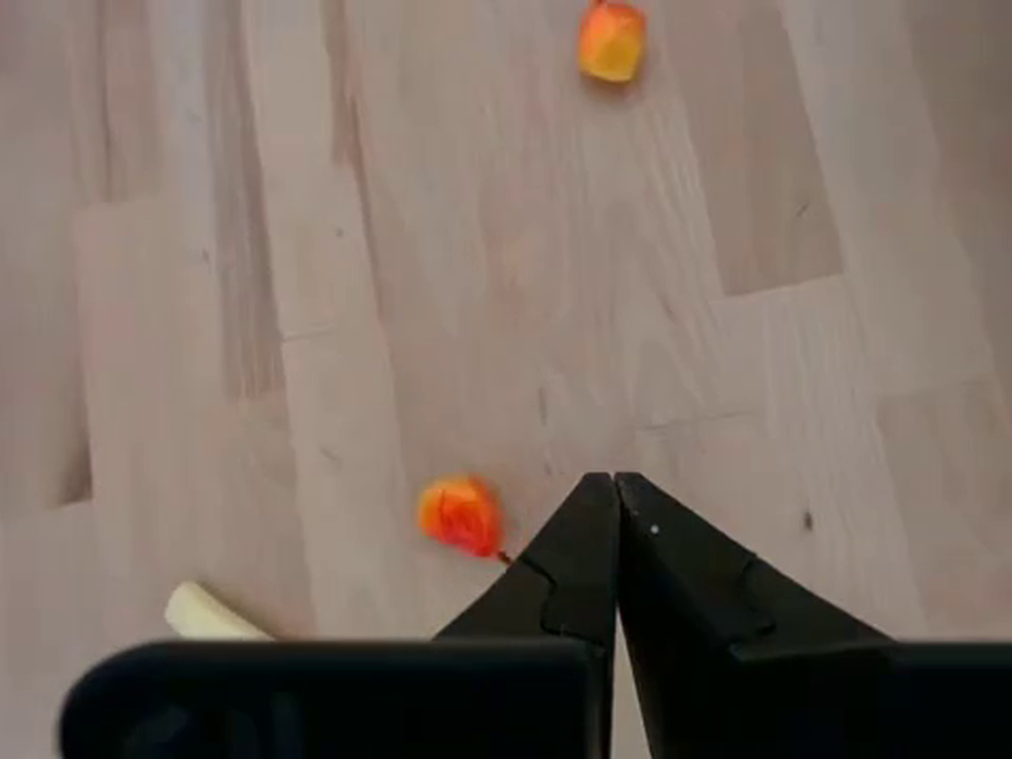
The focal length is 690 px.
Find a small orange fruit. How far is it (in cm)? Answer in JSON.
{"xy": [612, 43], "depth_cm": 26.9}
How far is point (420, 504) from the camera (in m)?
0.259
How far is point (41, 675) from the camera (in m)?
0.292
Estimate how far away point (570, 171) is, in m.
0.289
